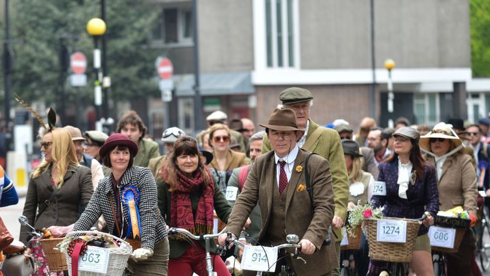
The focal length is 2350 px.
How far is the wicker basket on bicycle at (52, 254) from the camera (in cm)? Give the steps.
Endpoints: (51, 238), (55, 271)
Physical size: about 24.7 cm
Size in pixels = sqrt((55 - 51)^2 + (271 - 238)^2) = 33 px
Depth = focal length * physical size / size in pixels = 2350 * 24.7 / 33 = 1758.9 cm
